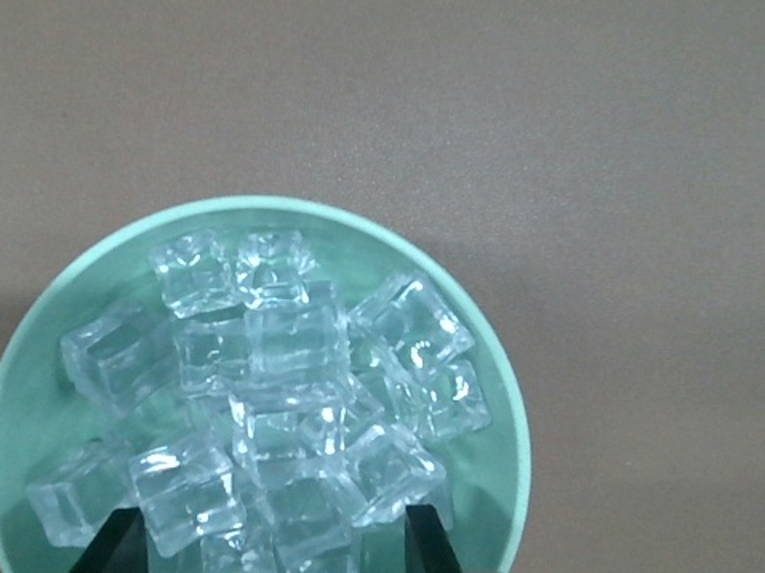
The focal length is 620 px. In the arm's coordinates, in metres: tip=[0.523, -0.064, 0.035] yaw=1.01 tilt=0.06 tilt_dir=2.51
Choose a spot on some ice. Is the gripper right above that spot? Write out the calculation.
Ice: pixel (272, 432)
Where the gripper would land: (276, 522)
Offset right in the image: about 0.000 m
Offset up in the image: about 0.025 m
Image right, in the arm's axes = (cos(yaw), sin(yaw)) = (cos(1.01), sin(1.01)) = (0.532, 0.847)
Image up, in the arm's axes = (-sin(yaw), cos(yaw)) = (-0.847, 0.532)
Move = offset right * image right + offset up * image up = 0.000 * (0.532, 0.847) + 0.025 * (-0.847, 0.532) = (-0.021, 0.013) m
Goal = tip + move = (0.523, -0.064) + (-0.021, 0.013) = (0.502, -0.051) m
Length of the move = sqrt((-0.021)^2 + 0.013^2) = 0.025 m
Lined up (within 0.02 m)? 0.025 >= 0.02, so no
